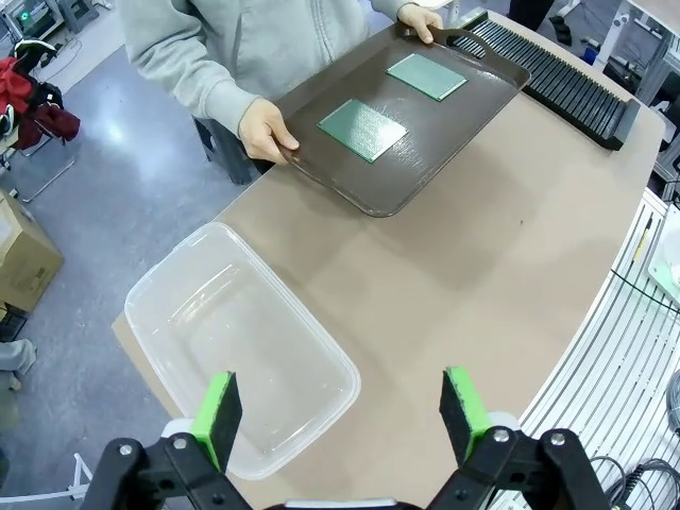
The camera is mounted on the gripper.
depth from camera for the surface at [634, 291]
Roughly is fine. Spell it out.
Six hundred sixty-five millimetres.
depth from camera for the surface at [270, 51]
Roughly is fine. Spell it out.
Five hundred eighty-three millimetres.
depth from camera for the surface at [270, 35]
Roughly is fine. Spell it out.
Five hundred sixty-three millimetres.
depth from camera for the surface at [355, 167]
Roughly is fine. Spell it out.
Five hundred twenty-one millimetres.
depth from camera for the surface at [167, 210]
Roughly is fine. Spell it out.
One thousand seven hundred eighteen millimetres.
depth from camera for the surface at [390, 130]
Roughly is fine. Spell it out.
Five hundred thirty-seven millimetres.
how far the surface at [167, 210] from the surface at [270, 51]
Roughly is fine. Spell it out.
One thousand three hundred fifty millimetres.
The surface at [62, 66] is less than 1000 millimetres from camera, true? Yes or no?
No.
